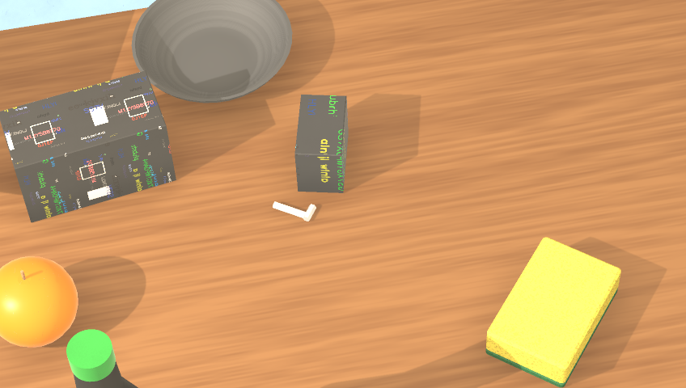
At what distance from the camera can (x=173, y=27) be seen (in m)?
1.576

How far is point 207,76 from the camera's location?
5.083ft

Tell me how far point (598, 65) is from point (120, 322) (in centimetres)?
49.2

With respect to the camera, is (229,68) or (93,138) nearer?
(93,138)

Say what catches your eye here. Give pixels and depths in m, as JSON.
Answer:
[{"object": "sponge", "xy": [552, 311], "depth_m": 1.358}]

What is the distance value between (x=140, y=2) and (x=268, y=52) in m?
1.276

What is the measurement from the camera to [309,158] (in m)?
1.435

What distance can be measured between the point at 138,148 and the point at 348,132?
0.628ft

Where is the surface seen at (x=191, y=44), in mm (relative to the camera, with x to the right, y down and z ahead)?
(-140, -137, 1572)

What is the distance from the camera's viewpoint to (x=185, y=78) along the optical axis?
5.082 feet

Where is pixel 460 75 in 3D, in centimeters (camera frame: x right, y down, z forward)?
(10.6, -10.7, 154.6)

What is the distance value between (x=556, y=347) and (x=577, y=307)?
0.041 m

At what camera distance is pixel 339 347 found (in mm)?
1382

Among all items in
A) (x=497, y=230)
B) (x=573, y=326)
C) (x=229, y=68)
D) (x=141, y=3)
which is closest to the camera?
(x=573, y=326)

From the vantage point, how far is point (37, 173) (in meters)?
1.415

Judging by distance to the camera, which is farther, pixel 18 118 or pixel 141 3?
pixel 141 3

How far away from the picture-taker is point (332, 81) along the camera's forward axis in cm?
154.7

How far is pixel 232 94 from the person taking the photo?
5.012ft
